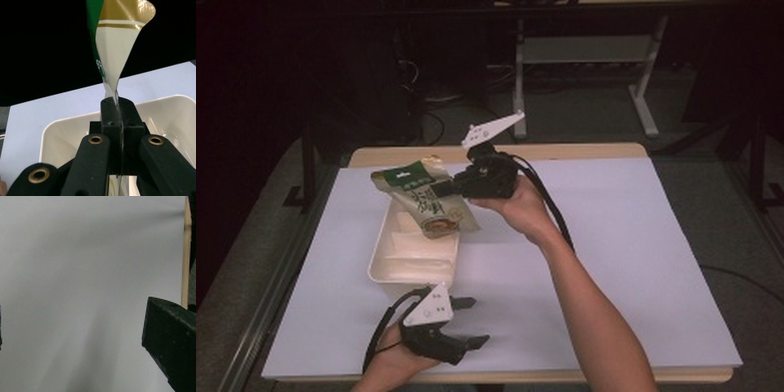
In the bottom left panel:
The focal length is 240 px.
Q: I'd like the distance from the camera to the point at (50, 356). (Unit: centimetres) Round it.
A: 15 cm
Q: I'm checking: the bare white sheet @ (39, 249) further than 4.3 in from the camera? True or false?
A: true
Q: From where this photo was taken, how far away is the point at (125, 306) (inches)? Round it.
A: 7 in
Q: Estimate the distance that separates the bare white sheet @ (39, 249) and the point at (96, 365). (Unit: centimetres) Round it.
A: 12 cm
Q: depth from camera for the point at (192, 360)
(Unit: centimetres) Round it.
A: 8 cm
